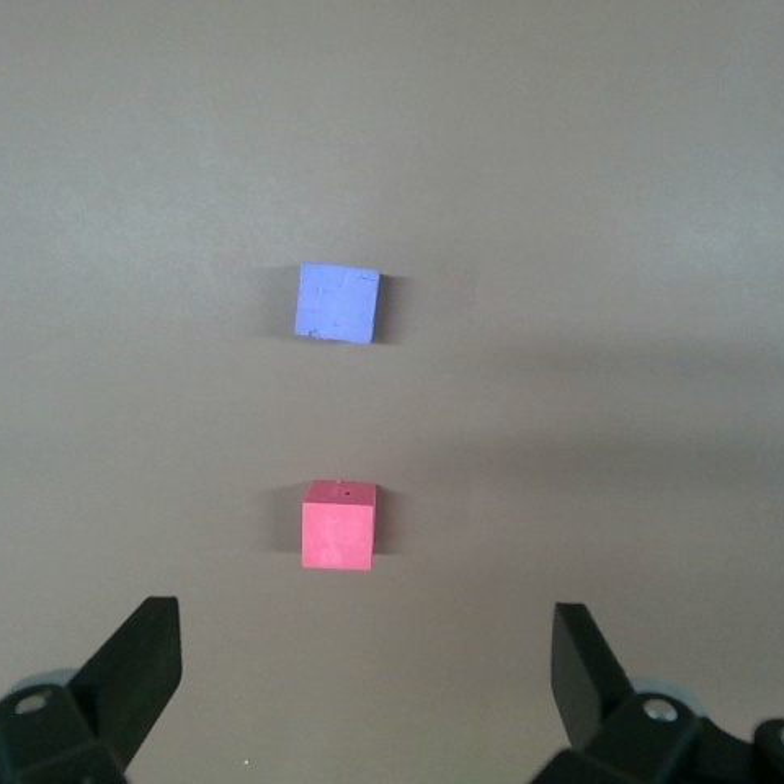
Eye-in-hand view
The depth at the pinkish-red cube at <338, 507> is 53.6 centimeters.
In this image, the depth of the purple-blue cube at <338, 294> is roughly 50.3 centimeters.
The width across the purple-blue cube at <338, 294> works out to 6.0 centimeters.
From the image, the width of the pinkish-red cube at <338, 507> is estimated at 6.0 centimeters.
